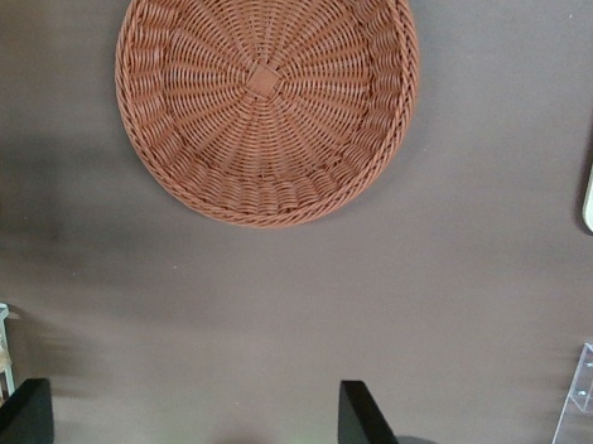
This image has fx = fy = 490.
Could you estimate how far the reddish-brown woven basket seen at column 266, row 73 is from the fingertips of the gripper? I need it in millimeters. 408 mm.
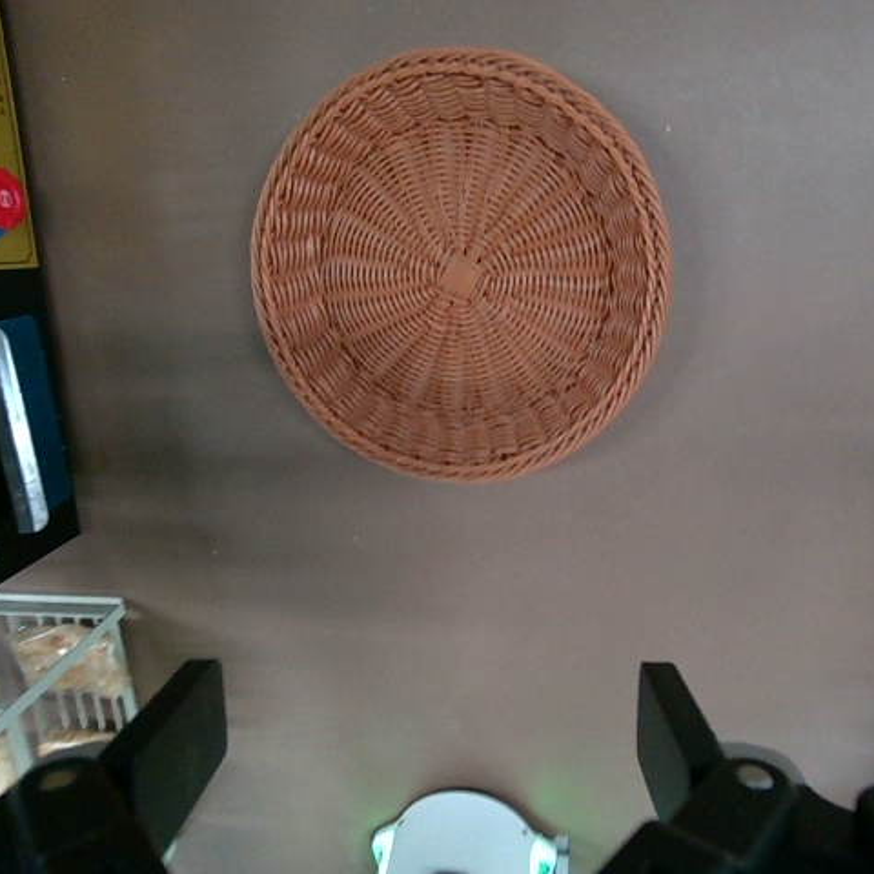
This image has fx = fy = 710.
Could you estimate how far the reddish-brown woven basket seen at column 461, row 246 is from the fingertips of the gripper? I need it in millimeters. 405 mm.
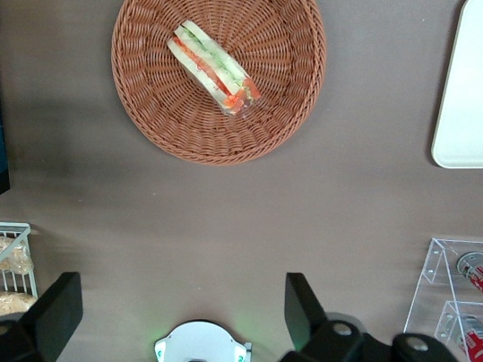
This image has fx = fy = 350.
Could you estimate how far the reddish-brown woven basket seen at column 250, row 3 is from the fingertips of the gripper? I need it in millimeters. 431 mm.
